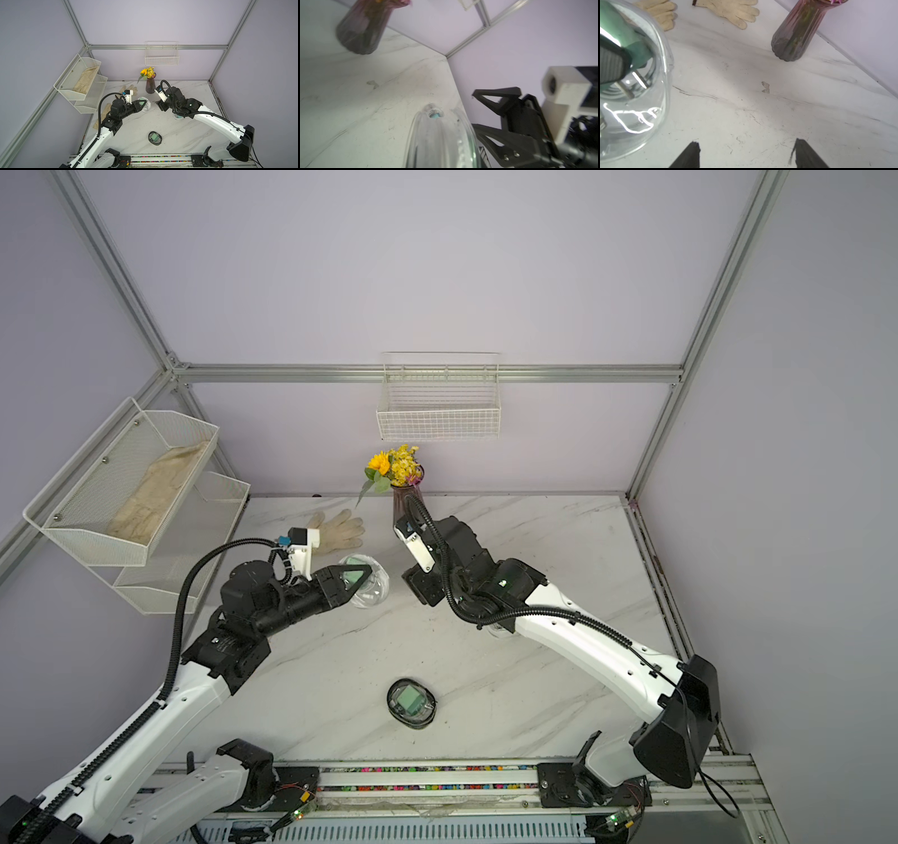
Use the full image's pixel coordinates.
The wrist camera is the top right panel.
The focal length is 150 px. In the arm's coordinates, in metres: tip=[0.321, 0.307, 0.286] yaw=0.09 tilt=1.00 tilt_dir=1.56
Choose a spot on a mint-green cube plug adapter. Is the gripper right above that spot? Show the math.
Mint-green cube plug adapter: at (606, 19)
Spot straight below the gripper: (728, 155)
Gap right in the picture ≈ -0.090 m
Gap up in the picture ≈ 0.060 m
Picture right, in the arm's axes = (cos(yaw), sin(yaw)) = (cos(0.09), sin(0.09)) = (0.996, 0.090)
Picture up, in the arm's axes = (-sin(yaw), cos(yaw)) = (-0.090, 0.996)
Move = gap right · picture right + gap up · picture up = -0.090 · (0.996, 0.090) + 0.060 · (-0.090, 0.996) = (-0.095, 0.052) m
Target = tip + move = (0.321, 0.307) + (-0.095, 0.052) = (0.226, 0.359) m
Distance to move = √((-0.095)² + 0.052²) = 0.108 m
Lined up (within 0.02 m)? 0.108 ≥ 0.02, so no
